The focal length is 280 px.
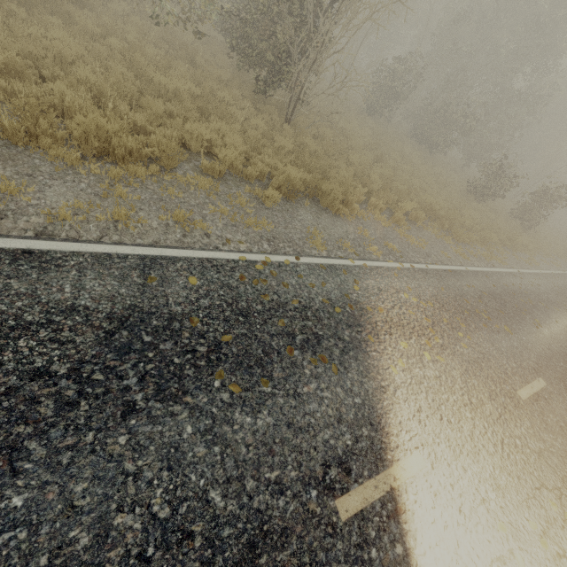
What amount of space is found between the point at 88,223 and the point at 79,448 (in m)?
3.06

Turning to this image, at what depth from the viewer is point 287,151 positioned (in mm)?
9430

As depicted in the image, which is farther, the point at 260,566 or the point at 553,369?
the point at 553,369

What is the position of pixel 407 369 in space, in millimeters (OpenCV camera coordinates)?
(2023, 1414, 4641)

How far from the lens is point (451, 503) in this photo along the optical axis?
3.40 meters

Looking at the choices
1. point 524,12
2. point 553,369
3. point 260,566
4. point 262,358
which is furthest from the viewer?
point 524,12

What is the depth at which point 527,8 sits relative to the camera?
1925cm

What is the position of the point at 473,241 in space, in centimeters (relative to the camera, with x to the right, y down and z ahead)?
(844, -187, 1259)

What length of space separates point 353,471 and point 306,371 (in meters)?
1.20

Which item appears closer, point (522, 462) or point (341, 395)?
point (341, 395)

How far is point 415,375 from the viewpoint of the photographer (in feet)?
15.2

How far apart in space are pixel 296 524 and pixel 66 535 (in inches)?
69.9

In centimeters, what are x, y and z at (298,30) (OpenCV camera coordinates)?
(52, -907, 1016)

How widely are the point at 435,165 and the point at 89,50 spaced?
21.8 metres

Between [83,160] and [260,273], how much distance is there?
11.6ft

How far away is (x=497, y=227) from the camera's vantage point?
14672 mm

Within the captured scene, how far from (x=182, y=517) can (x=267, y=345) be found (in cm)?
194

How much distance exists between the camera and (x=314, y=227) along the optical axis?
23.1 ft

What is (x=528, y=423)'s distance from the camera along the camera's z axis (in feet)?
16.8

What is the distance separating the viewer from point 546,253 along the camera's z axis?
18109 mm

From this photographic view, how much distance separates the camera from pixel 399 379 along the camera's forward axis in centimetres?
441

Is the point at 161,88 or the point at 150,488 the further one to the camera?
the point at 161,88

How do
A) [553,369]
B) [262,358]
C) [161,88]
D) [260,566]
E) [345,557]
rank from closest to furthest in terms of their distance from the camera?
[260,566] → [345,557] → [262,358] → [553,369] → [161,88]
